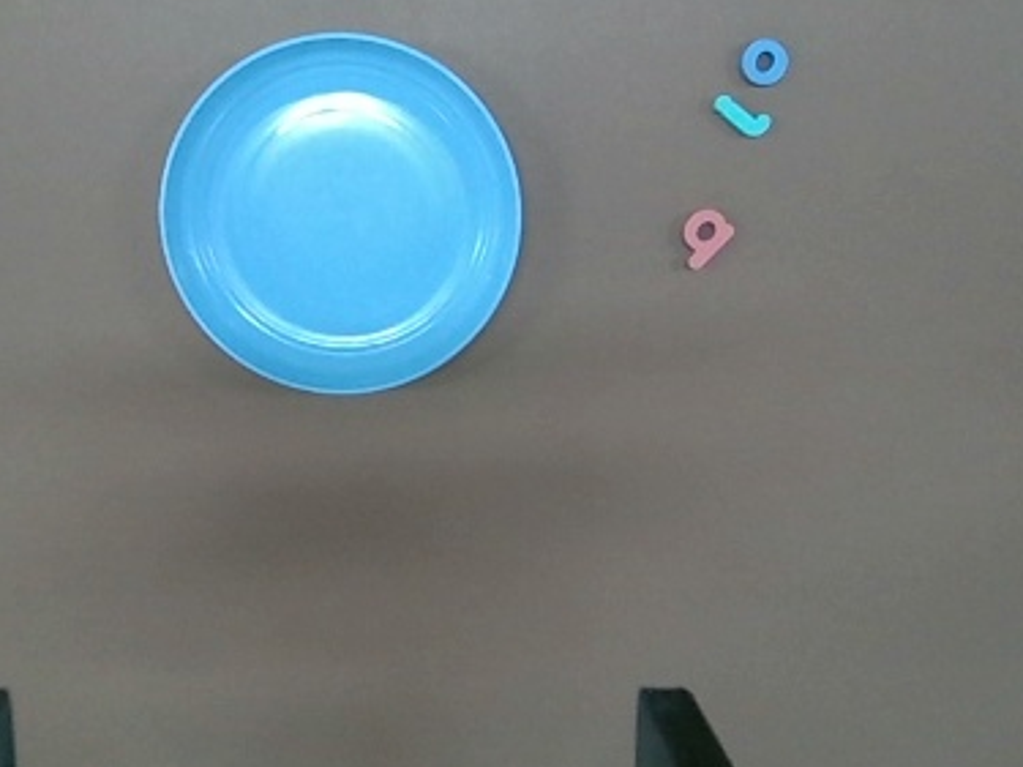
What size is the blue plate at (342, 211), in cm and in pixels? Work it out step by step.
True size ≈ 19.9 cm
Edge pixels: (159, 214), (522, 214)
Size in pixels = 522 - 159 = 363 px
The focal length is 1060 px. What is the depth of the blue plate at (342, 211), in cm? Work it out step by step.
Depth = focal length * true size / size in pixels = 1060 * 19.9 / 363 = 58.1 cm
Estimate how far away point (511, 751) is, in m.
0.661
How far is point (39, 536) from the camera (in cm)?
63.7
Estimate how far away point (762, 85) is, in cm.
58.8
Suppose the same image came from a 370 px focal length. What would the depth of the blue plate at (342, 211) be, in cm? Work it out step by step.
Depth = focal length * true size / size in pixels = 370 * 19.9 / 363 = 20.3 cm
